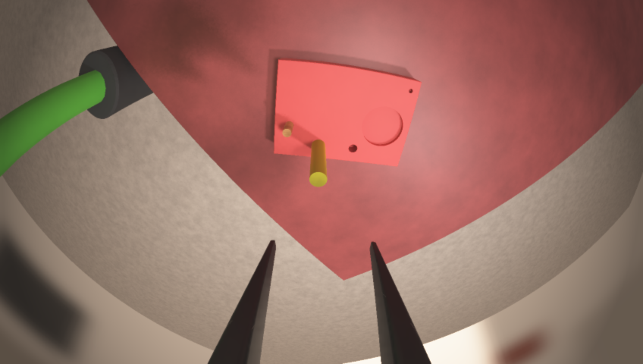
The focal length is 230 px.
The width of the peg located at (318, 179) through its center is 0.5 in.
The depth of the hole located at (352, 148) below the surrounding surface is 0.5 in.
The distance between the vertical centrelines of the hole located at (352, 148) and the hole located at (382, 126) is 1.4 in.
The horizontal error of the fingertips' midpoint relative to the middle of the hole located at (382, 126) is 2.4 in.
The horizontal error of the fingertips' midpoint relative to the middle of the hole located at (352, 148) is 1.3 in.
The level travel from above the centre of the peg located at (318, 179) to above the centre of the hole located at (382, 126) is 2.6 in.
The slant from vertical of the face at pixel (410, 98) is 90 degrees.
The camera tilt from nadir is 35 degrees.
